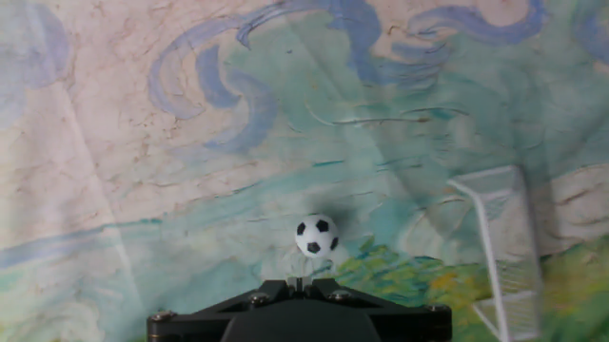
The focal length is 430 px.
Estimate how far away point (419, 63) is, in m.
0.340
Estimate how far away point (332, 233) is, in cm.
32.9
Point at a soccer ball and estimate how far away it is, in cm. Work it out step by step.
Location: (316, 231)
Edges: (295, 236), (337, 236)
Size in the image = 337 - 295 = 42 px
Physical size: about 3.2 cm
Depth = focal length * physical size / size in the image = 430 * 3.2 / 42 = 32.8 cm
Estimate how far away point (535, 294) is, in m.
0.366
